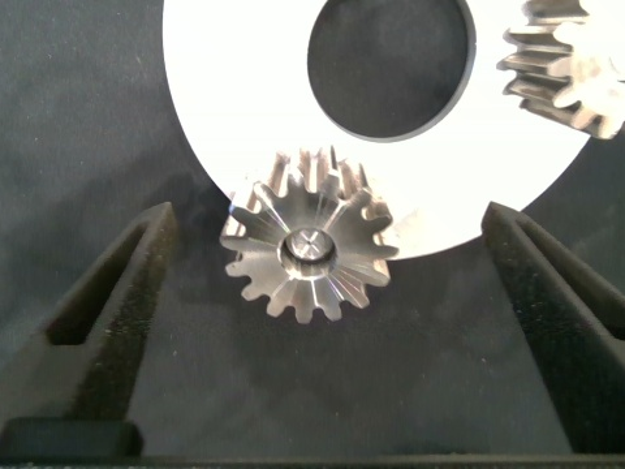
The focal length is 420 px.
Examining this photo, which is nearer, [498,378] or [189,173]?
[189,173]

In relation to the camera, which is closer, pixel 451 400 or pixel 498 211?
pixel 498 211

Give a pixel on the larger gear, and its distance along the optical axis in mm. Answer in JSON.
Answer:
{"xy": [310, 248], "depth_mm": 113}

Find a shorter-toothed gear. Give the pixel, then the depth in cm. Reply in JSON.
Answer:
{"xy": [598, 59], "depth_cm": 10.3}

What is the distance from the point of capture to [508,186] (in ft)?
0.483

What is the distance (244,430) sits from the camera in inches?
8.23

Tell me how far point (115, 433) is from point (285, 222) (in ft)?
0.196

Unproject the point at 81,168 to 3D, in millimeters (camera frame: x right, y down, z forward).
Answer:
(-85, -24, 150)

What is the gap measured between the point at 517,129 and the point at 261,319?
0.392ft

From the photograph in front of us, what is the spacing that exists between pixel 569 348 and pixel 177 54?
0.128 m

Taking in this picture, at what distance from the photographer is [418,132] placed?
0.141 metres

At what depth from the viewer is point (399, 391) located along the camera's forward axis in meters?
0.197

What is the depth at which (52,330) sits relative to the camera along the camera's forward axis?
0.257ft

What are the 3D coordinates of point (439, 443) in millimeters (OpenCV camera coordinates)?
(63, 104, 212)

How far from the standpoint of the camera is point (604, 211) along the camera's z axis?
0.158m

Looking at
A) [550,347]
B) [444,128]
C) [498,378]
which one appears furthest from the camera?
[498,378]

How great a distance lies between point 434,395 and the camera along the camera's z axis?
0.651 ft

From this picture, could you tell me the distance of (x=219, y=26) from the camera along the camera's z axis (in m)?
0.124

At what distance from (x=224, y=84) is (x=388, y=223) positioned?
0.227 ft
